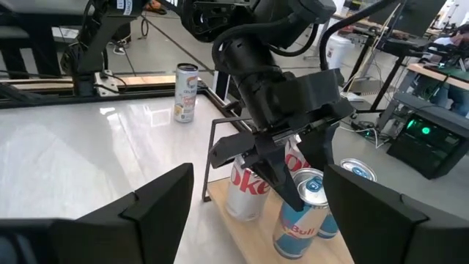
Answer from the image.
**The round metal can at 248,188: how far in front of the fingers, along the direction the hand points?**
That'd be 20.2 centimetres.

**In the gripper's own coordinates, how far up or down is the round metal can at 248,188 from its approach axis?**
Move the gripper 14.1 centimetres down.

